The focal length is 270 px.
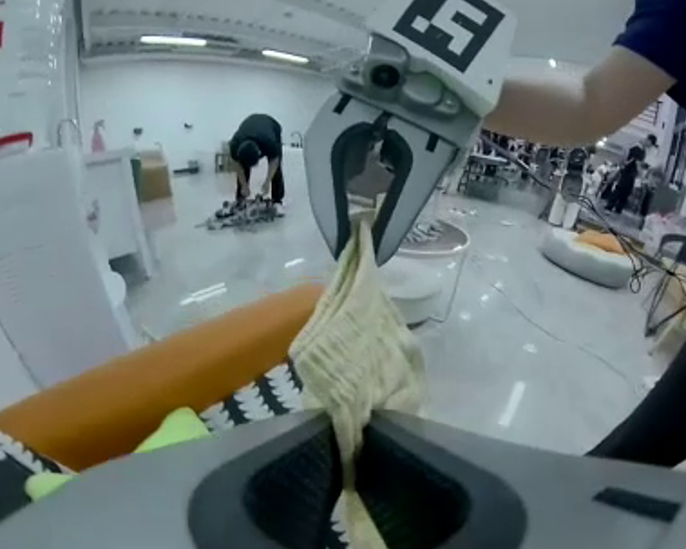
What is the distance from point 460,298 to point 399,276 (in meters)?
0.500

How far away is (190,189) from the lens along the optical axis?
162.08 inches

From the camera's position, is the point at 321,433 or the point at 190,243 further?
the point at 190,243

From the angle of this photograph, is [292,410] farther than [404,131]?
Yes

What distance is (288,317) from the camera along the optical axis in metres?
0.490

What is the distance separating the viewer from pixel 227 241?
221.7 centimetres

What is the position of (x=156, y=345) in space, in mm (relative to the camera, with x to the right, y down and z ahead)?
(-291, 110, 373)

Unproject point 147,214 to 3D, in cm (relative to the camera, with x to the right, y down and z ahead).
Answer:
(-235.3, -72.3, 285.4)

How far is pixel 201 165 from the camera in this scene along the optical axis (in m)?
5.336

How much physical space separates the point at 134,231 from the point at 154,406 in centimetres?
160.7

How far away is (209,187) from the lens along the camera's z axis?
4.226m

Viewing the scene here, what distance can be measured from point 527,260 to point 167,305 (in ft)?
9.014

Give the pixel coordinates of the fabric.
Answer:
(361, 341)

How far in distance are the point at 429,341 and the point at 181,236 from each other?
7.431ft

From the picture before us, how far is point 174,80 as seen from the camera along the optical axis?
170.72 inches

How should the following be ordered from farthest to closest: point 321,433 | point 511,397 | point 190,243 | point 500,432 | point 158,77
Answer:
point 158,77 > point 190,243 > point 511,397 > point 500,432 > point 321,433

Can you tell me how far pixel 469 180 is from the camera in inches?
183.98

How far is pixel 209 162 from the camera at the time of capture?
17.771ft
